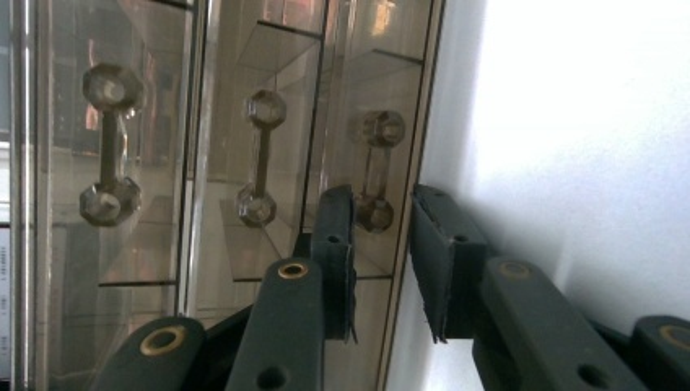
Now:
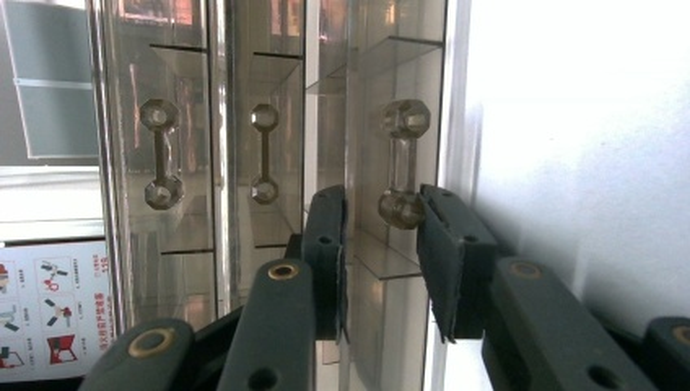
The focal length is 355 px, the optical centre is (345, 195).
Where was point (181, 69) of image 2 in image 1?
[152, 32]
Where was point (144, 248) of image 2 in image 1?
[72, 276]
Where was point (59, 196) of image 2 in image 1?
out of view
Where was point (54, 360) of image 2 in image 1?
out of view
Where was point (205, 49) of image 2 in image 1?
[191, 7]
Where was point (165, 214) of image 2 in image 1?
[109, 231]
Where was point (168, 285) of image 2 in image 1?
[105, 328]
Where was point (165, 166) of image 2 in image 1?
[115, 164]
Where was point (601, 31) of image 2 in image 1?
out of view
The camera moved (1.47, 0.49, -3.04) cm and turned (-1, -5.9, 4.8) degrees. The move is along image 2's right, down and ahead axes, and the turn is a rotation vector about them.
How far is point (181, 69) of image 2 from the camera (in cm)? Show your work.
Match in image 1: (152, 32)
Lens distortion: small
Corrected for the turn = (152, 32) rotated by (1, 5.9, -4.8) degrees = (183, 47)
Disparity in y = 47 − 69 = -22 px
Pixels from centre = 47 − 195 = -148 px
Depth = (focal length × move down − pixels from centre × move ahead) / disparity = (355 × 0.49 − (-148) × (-3.04)) / (-22) = (173.95 − 449.92) / (-22) = -275.97 / (-22) = 12.5 cm
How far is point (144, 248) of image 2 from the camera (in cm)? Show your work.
Match in image 1: (72, 276)
Lens distortion: small
Corrected for the turn = (72, 276) rotated by (1, 5.9, -4.8) degrees = (134, 284)
Disparity in y = 284 − 248 = 36 px
Pixels from centre = 284 − 195 = 89 px
Depth = (focal length × move down − pixels from centre × move ahead) / disparity = (355 × 0.49 − 89 × (-3.04)) / 36 = (173.95 − (-270.56)) / 36 = 444.51 / 36 = 12.3 cm
